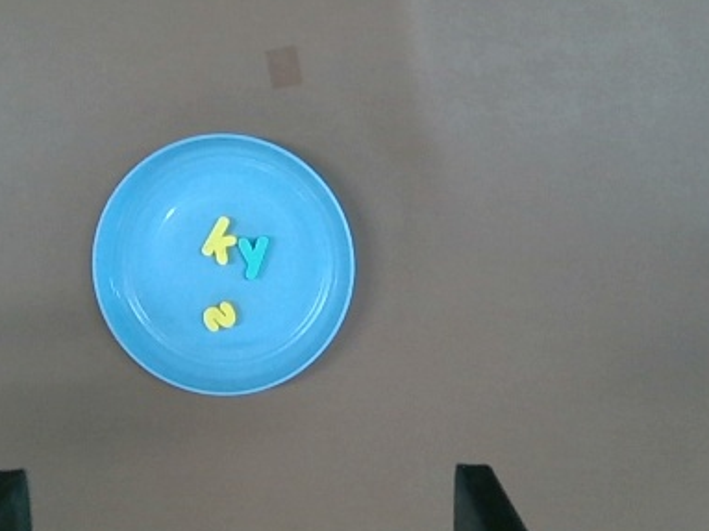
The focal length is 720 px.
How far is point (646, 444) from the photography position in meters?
0.59

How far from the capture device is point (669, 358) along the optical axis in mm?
586

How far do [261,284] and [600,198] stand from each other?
0.27m

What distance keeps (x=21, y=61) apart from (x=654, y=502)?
0.61 m

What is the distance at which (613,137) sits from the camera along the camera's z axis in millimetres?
561

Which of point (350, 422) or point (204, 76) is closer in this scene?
point (204, 76)

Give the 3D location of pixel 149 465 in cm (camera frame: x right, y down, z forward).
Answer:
(-16.6, 16.0, 57.7)

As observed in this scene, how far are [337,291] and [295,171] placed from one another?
0.10 metres

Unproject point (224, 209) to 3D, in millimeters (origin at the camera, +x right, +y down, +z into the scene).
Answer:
(-101, -43, 547)

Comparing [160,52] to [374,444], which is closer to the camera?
[160,52]

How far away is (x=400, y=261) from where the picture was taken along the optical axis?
0.57 meters

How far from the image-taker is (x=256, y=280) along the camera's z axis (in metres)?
0.56

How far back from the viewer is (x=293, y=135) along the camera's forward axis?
1.800 feet

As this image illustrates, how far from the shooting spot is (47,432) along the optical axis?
0.57 m

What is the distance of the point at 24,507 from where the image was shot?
0.493 feet

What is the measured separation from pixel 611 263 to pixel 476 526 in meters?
0.47

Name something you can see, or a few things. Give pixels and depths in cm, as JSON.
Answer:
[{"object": "blue plate", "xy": [297, 315], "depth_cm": 56.0}]
